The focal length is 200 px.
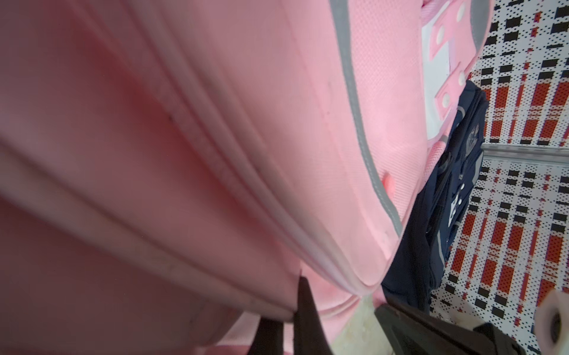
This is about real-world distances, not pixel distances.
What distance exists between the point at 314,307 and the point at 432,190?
320mm

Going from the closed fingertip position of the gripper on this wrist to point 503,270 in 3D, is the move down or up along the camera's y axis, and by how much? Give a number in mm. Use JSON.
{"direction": "down", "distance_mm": 201}

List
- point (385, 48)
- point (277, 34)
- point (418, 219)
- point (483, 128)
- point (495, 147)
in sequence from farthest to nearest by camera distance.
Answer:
point (495, 147) → point (483, 128) → point (418, 219) → point (385, 48) → point (277, 34)

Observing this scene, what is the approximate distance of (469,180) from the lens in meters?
0.500

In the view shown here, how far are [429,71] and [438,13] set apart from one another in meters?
0.034

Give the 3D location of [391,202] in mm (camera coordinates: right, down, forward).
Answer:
(74, 18, 141)

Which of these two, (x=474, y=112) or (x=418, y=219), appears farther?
(x=474, y=112)

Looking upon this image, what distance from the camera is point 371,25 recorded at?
0.261 feet

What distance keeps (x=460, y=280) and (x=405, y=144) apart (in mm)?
713

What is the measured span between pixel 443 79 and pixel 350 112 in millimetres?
147

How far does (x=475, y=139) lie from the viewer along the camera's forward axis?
41.8 centimetres

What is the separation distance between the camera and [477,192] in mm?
671

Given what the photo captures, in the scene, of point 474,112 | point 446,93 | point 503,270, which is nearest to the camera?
point 446,93

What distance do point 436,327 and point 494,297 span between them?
0.617m

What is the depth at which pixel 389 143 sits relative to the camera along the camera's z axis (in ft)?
0.406

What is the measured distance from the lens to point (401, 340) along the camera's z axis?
0.575 ft

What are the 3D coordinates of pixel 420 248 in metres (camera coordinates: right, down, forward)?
(0.199, 0.101, 0.295)

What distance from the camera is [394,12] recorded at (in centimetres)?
9.2

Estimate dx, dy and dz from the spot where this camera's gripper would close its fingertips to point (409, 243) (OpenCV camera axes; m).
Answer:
(0.187, 0.047, 0.208)

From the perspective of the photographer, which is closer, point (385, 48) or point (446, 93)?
point (385, 48)

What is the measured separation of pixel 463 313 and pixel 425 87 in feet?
2.351

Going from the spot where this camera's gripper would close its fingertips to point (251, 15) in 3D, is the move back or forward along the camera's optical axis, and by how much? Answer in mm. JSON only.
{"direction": "back", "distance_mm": 43}

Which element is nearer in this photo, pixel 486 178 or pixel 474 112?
pixel 474 112

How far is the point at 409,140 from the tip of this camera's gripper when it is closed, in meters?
0.123

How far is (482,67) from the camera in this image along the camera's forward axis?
20.45 inches

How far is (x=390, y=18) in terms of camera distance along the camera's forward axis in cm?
8.9

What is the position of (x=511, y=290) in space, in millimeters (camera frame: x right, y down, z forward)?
(603, 291, 532)
